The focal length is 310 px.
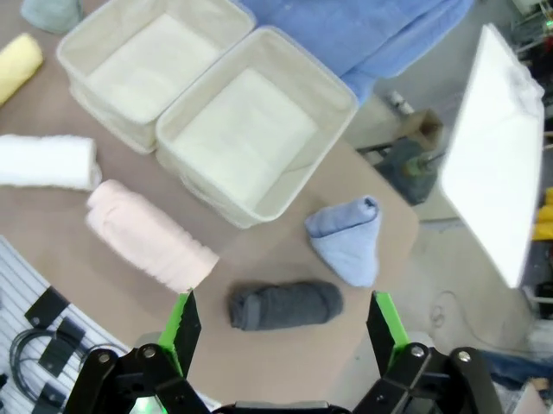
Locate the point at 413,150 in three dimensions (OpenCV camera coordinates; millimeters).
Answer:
(640, -301, 1363)

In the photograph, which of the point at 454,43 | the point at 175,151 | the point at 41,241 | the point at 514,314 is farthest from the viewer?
the point at 514,314

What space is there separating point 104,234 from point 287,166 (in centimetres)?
35.6

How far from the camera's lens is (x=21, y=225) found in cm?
42.3

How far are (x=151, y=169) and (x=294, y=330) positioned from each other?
40.6 centimetres

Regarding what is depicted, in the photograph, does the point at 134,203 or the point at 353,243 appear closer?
the point at 134,203

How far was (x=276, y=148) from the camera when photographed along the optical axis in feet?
1.976

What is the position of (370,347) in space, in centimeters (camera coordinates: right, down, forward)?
(54.8, 78.6, 168.6)

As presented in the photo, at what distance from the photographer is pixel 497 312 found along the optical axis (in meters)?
2.298

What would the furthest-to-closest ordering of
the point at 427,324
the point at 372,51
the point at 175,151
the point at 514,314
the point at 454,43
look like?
the point at 514,314
the point at 454,43
the point at 427,324
the point at 372,51
the point at 175,151

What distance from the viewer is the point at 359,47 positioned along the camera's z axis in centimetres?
59.1

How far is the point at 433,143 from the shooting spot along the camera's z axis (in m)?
1.730

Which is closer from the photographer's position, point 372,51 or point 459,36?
point 372,51

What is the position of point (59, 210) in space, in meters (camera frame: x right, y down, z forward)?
(-0.380, -0.006, 0.454)

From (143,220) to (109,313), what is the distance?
7.47 inches

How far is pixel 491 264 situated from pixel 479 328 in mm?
566

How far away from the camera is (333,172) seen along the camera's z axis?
2.130 ft

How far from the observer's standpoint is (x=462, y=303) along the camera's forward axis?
2082 millimetres

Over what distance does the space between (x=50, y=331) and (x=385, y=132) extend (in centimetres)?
200.0

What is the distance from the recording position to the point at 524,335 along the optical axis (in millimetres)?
2525

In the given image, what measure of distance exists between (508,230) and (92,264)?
1292 mm

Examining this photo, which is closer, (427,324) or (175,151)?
(175,151)

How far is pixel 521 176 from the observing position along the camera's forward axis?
1046 millimetres
